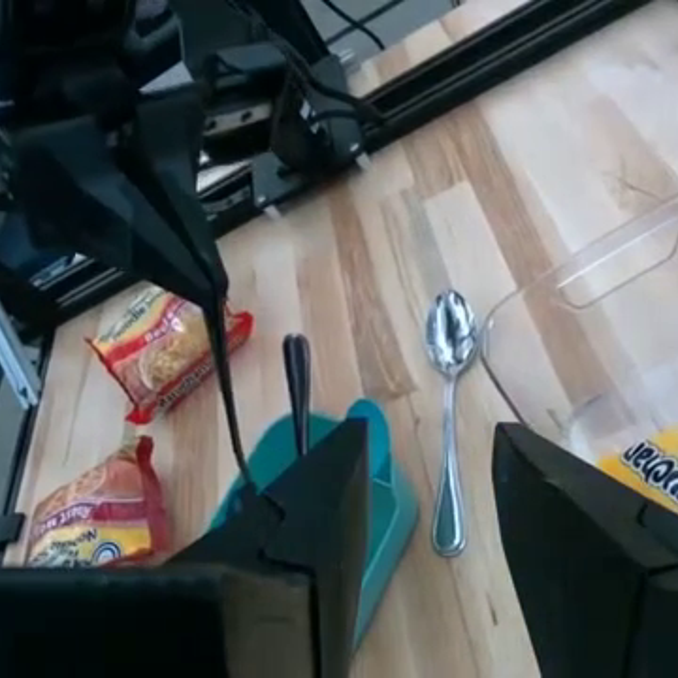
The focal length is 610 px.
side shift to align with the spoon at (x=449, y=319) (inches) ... 1.6 right
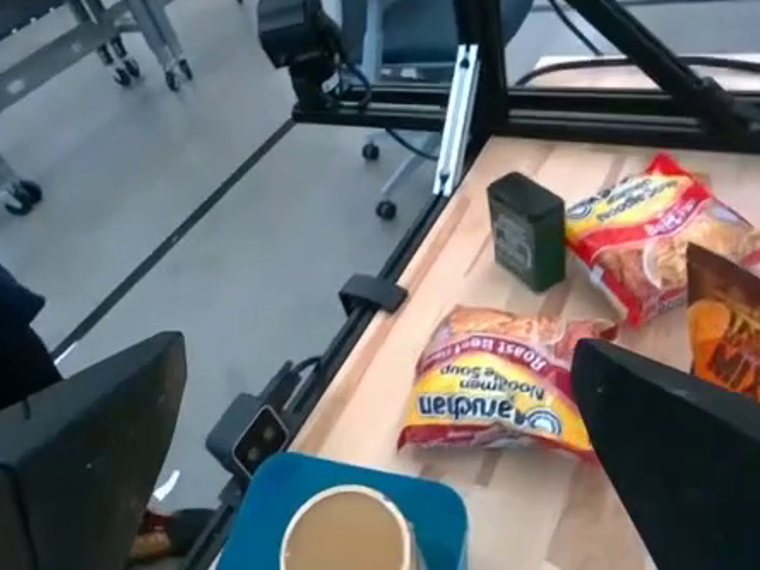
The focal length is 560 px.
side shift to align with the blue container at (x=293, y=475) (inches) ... 1.3 left
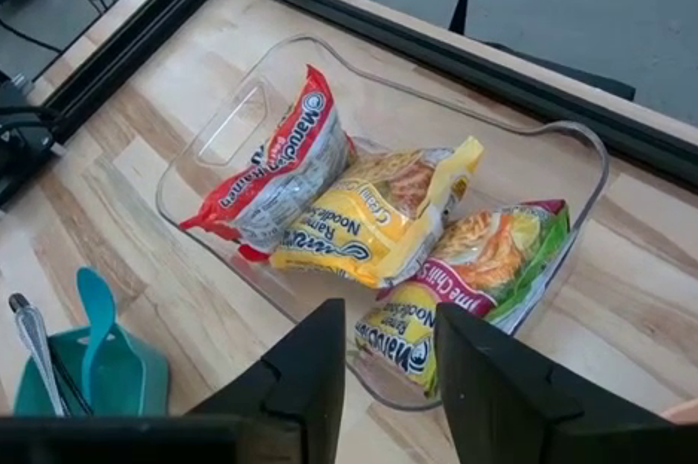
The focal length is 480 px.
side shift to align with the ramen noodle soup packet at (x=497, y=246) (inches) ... 2.6 right
